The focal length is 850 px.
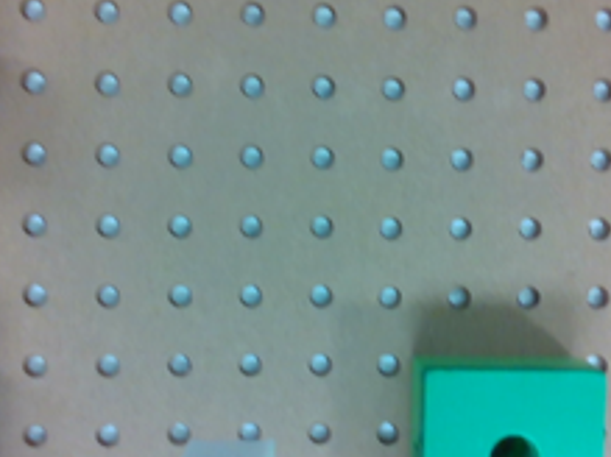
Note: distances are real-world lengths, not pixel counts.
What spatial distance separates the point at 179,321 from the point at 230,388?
0.099ft

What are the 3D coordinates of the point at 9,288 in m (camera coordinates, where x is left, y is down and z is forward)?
(0.104, 0.021, 0.305)

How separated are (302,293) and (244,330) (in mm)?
25

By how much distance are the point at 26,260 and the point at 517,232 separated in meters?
0.176

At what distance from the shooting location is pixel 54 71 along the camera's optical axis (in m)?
0.304

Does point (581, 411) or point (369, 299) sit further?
point (369, 299)

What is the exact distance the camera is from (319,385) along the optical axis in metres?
0.309

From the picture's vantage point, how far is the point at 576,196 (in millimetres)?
311

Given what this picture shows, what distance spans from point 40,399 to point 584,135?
0.217 meters

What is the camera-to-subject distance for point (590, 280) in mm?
312

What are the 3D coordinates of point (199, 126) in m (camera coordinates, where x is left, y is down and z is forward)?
(0.038, -0.036, 0.305)

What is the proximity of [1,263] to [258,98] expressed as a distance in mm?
108

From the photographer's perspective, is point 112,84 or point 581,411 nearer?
point 581,411

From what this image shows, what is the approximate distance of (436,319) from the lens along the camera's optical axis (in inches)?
12.21

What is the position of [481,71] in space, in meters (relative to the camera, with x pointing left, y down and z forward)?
(-0.063, -0.057, 0.308)

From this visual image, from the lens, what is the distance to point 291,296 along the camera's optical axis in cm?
30.8

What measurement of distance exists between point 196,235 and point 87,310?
4.7cm

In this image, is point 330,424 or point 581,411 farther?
point 330,424

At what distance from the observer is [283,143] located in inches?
12.06

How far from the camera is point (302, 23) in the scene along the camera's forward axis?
30.6cm

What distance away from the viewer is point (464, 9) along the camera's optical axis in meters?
0.307
